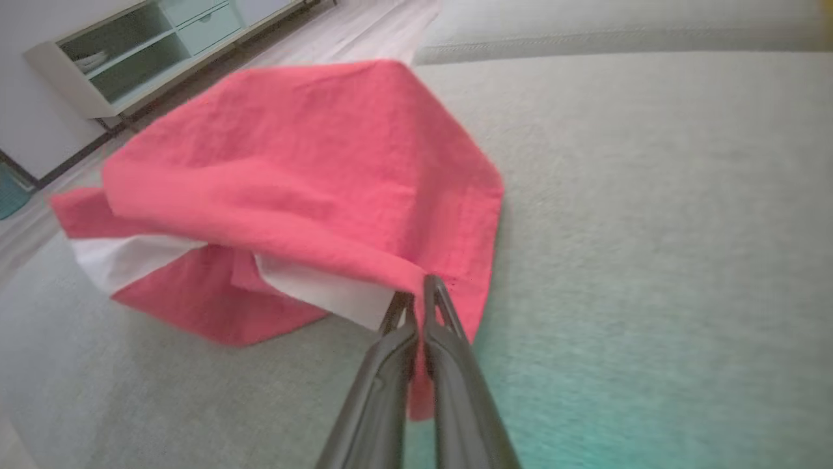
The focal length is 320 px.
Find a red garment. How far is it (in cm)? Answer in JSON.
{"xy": [314, 168], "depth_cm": 13.3}
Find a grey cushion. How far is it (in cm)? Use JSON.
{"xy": [481, 30], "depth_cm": 47.0}
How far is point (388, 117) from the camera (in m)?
0.128
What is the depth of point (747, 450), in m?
0.091
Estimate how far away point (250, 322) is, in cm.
16.5
